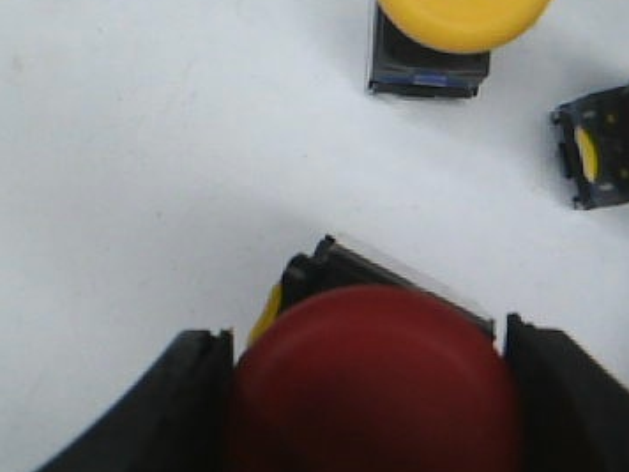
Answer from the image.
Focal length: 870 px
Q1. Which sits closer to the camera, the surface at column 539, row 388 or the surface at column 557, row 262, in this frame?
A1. the surface at column 539, row 388

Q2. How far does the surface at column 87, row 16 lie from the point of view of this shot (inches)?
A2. about 9.5 inches

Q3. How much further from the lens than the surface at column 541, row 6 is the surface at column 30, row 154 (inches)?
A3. about 2.9 inches

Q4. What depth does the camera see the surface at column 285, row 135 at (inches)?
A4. about 9.5 inches

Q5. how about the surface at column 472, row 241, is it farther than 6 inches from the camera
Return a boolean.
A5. true

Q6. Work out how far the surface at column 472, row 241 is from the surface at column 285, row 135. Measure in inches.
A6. about 2.4 inches

